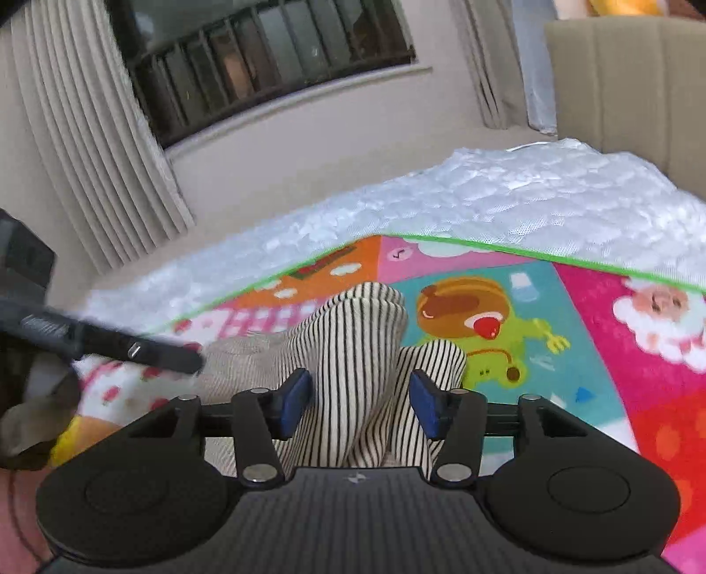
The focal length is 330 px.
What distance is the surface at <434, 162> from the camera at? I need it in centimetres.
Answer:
105.0 centimetres.
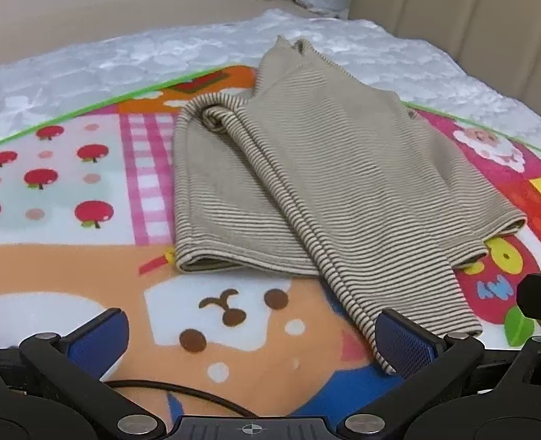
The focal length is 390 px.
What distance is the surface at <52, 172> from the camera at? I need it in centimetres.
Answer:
28.7 centimetres.
